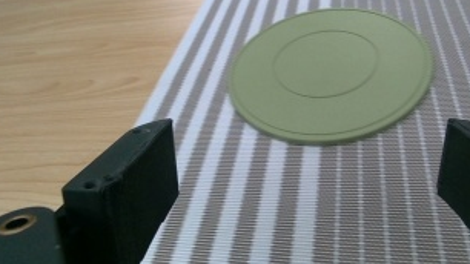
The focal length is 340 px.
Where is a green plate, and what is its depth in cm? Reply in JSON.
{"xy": [330, 74], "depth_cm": 25.8}
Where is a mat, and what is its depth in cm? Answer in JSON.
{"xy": [417, 224], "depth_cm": 17.4}
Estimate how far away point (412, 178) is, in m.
0.192
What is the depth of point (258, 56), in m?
0.291
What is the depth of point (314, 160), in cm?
21.3
